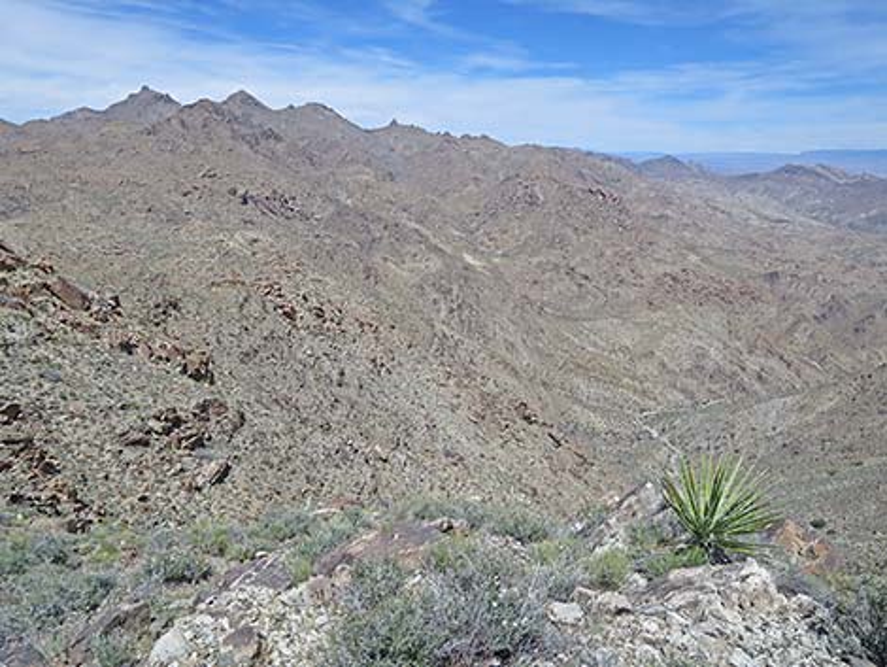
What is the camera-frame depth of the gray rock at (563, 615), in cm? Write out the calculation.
Opposite edges: (547, 612), (584, 614)
Physical size across the view ≈ 31.4 cm
Apparent size = √((584 - 547)² + (614 - 612)²) = 37 px
Focal length ≈ 770 px
Distance = focal length × physical size / apparent size = 770 × 31.4 / 37 = 653.5 cm
